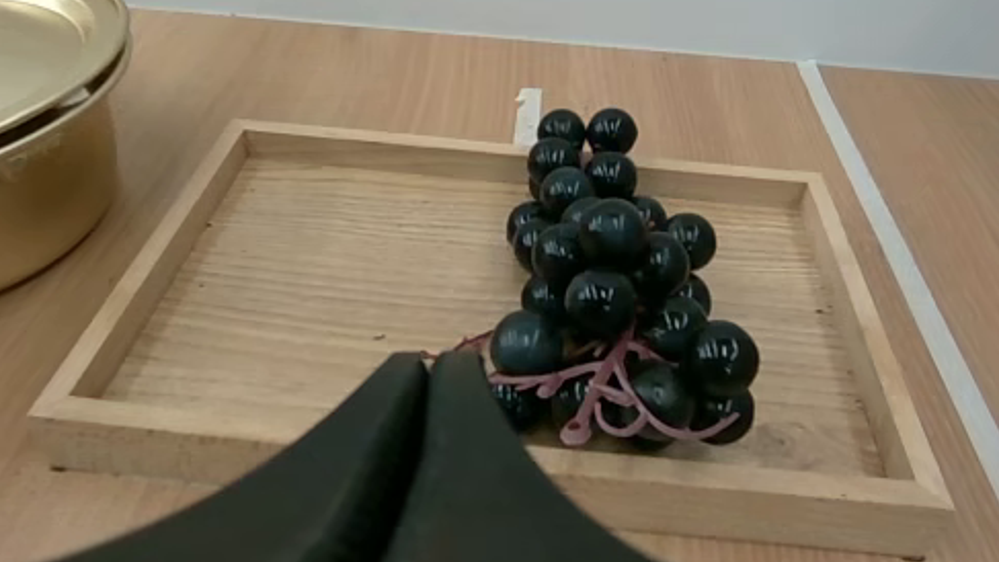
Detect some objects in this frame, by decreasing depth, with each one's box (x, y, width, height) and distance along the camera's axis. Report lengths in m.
1. wooden tray: [31, 121, 921, 435], 0.305 m
2. black grape bunch: [462, 109, 297, 342], 0.228 m

